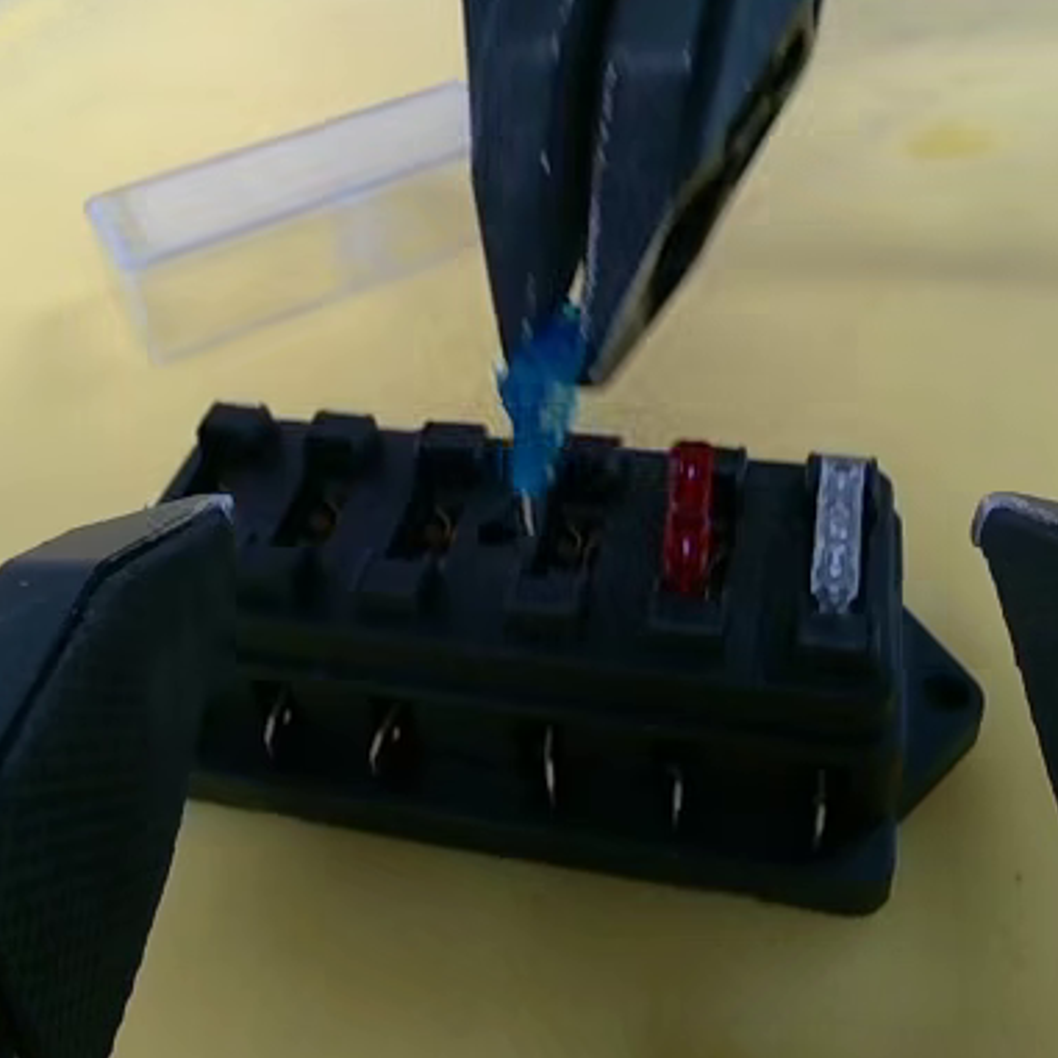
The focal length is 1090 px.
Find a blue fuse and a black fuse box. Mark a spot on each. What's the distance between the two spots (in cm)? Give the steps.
Blue fuse: at (537, 390), depth ≈ 10.8 cm
Black fuse box: at (467, 681), depth ≈ 11.9 cm
Gap in the image plane ≈ 3.2 cm
Depth gap = 11.9 − 10.8 = 1.1 cm
Straight-line distance = √(gap in the image plane² + depth gap²) = √(3.2² + 1.1²) = 3.4 cm
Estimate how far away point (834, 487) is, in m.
0.119
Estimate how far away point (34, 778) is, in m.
0.063
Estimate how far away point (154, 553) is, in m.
0.082
